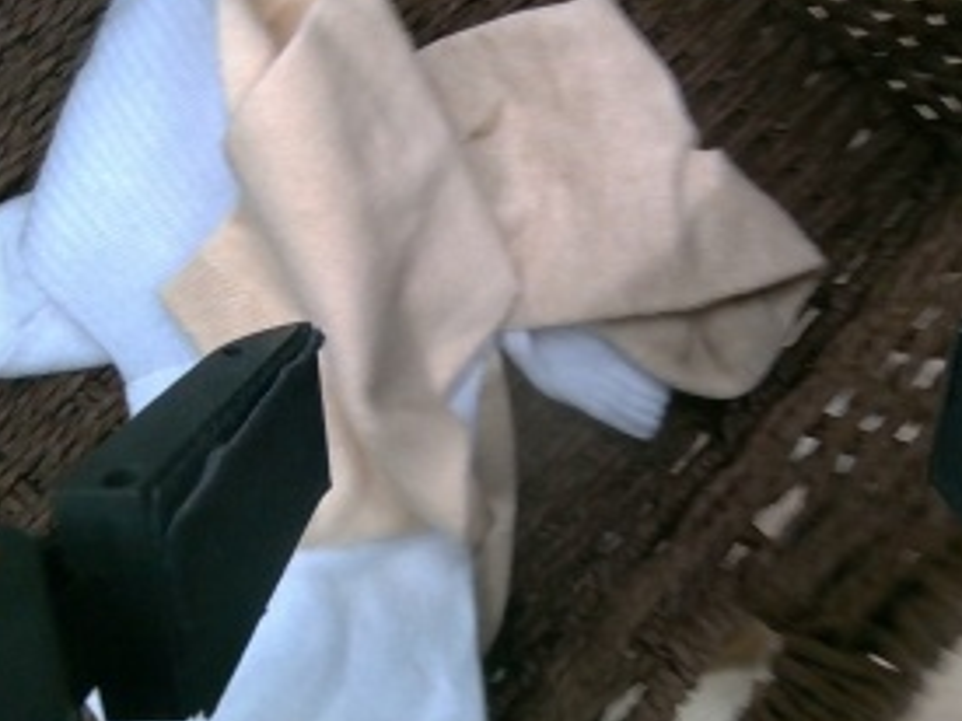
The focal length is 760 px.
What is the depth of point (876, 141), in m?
0.23
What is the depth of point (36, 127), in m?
0.20
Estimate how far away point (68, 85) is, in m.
0.20
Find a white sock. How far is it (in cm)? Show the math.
Location: (578, 372)
Opposite edges: (507, 333), (664, 411)
Span in the image = sqrt((664 - 507)**2 + (411 - 333)**2) = 175 px
Real span ~ 4.6 cm
Distance = focal length * real span / span in the image = 760 * 4.6 / 175 = 20.0 cm
